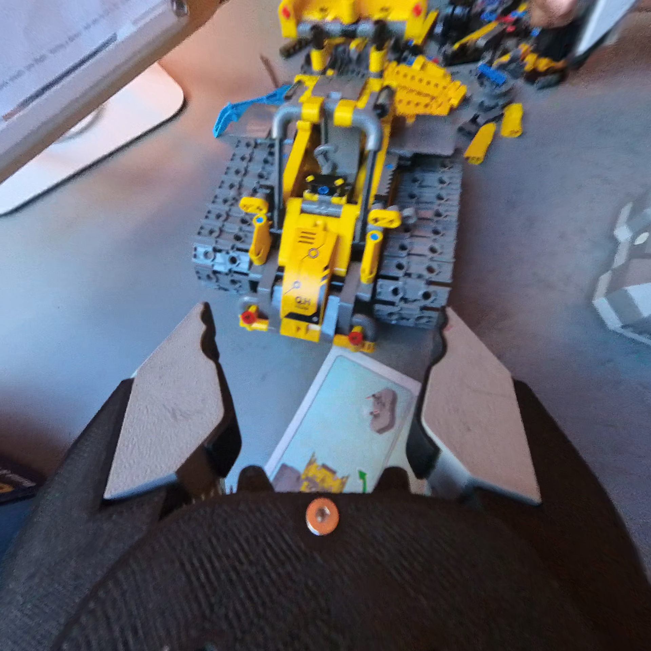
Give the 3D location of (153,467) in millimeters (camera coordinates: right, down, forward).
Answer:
(-38, 32, 61)

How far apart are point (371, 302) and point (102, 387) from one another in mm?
195

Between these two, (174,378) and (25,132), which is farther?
(25,132)

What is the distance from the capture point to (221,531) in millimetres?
48

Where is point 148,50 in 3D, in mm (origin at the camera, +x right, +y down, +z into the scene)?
(-135, -209, 207)

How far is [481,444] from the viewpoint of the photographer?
0.216 feet

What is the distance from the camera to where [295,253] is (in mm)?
149

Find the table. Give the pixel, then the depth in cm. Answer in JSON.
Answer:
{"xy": [105, 281], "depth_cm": 22.1}

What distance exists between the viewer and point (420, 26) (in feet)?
0.432

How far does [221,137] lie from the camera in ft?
0.864

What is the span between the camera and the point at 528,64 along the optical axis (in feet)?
0.811

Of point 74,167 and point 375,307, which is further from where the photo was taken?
point 74,167

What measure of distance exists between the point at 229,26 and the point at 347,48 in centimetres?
15.7

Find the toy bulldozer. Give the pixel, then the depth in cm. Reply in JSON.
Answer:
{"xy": [327, 225], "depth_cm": 15.0}

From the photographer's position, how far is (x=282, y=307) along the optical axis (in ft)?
0.505

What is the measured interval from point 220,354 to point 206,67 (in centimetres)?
32.7

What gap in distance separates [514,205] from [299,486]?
25.0 centimetres

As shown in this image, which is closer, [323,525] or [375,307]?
[323,525]

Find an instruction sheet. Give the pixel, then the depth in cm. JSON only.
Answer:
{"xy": [343, 422], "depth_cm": 17.0}

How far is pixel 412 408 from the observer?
169mm
